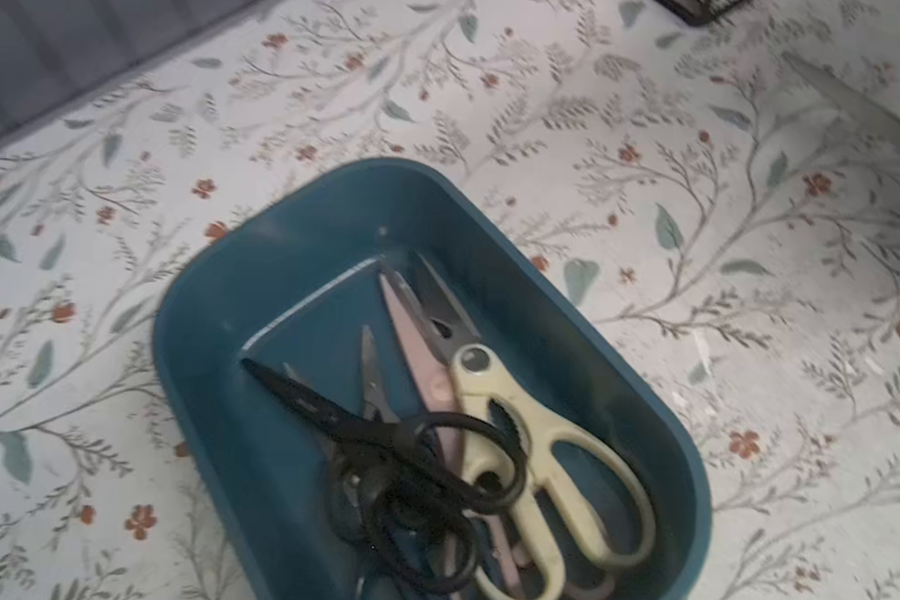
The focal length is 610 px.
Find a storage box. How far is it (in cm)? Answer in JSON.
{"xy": [204, 309], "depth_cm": 31.8}
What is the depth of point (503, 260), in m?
0.29
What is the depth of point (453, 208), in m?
0.31
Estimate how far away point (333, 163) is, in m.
0.42
